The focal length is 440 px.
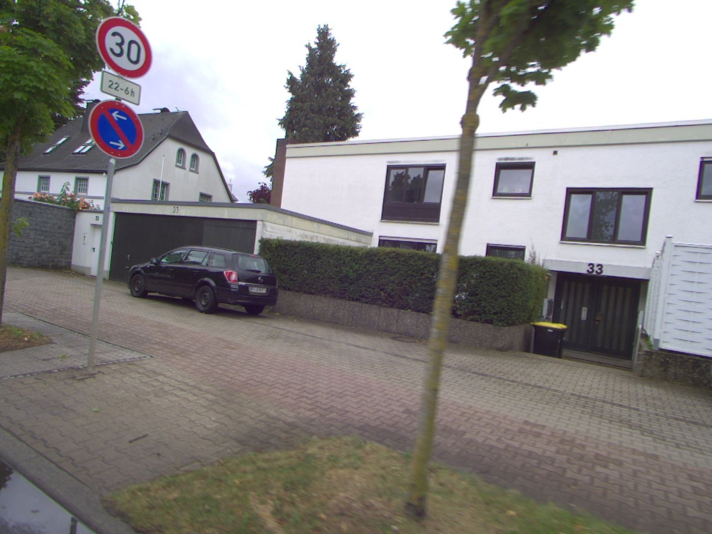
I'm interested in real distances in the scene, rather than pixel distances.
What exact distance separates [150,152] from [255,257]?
71.6 feet

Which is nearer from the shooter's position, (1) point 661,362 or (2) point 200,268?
(1) point 661,362

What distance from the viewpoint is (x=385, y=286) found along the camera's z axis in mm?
10599

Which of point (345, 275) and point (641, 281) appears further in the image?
point (641, 281)

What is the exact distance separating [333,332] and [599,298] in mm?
9002

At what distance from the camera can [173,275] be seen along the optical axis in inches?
419

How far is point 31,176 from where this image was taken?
30073 mm

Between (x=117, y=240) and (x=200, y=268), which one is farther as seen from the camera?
(x=117, y=240)

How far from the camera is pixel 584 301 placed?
45.0ft

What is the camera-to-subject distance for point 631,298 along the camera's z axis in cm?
1289

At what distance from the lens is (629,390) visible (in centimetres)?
661

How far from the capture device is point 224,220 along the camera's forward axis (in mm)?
13732

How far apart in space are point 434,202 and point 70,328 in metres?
15.8

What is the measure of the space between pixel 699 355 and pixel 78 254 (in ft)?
66.6

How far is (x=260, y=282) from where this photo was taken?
10.2m

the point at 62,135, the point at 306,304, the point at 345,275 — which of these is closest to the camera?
the point at 345,275

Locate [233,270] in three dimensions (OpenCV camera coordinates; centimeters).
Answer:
(-273, 8, 985)

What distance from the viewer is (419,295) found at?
997 cm

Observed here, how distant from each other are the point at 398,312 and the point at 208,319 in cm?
418

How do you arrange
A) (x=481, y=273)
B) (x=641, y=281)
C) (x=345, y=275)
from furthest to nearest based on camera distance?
(x=641, y=281)
(x=345, y=275)
(x=481, y=273)

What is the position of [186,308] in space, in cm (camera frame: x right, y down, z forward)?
(-405, 95, 1053)

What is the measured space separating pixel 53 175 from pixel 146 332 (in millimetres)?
27885

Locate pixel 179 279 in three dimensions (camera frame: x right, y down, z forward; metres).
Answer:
(-4.19, 0.30, 10.54)
